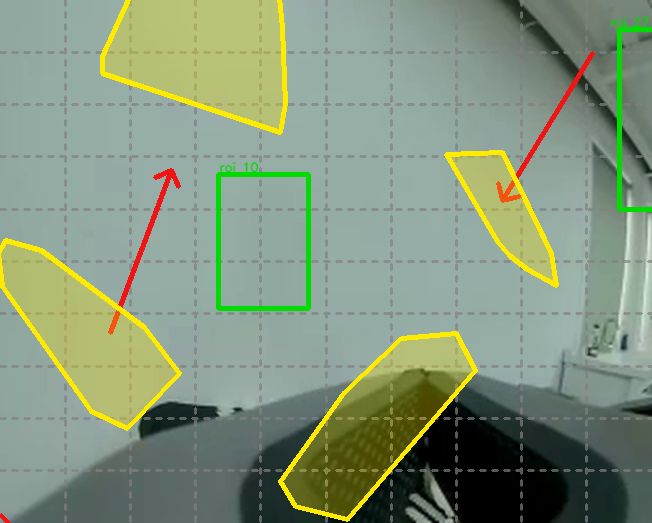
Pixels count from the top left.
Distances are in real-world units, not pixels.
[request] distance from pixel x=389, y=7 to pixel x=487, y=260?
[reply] I get 112 cm.
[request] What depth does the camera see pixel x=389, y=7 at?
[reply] Somewhere near 98 cm.
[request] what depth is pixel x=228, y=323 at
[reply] 86 cm from the camera.
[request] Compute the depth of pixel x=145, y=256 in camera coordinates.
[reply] 77 cm, roughly.
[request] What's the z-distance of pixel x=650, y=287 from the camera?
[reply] Looks like 248 cm.
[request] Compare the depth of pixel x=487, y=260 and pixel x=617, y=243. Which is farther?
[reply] Pixel x=617, y=243 is farther.
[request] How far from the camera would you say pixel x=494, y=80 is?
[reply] Looks like 120 cm.
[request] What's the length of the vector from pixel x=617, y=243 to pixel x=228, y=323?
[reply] 311 cm or so.
